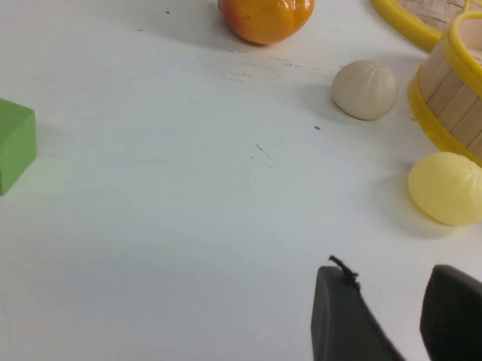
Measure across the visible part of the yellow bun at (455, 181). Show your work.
True size: about 4.4 cm
Opposite edges: (432, 219), (469, 160)
Size in the image = sqrt((469 - 432)^2 + (219 - 160)^2) = 70 px
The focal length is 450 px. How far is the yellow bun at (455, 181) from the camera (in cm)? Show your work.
Depth = focal length * true size / size in the image = 450 * 4.4 / 70 = 28.3 cm
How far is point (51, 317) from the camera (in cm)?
20.0
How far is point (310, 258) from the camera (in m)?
0.259
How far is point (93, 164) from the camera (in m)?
0.268
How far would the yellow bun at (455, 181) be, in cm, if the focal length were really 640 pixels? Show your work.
Depth = focal length * true size / size in the image = 640 * 4.4 / 70 = 40.2 cm
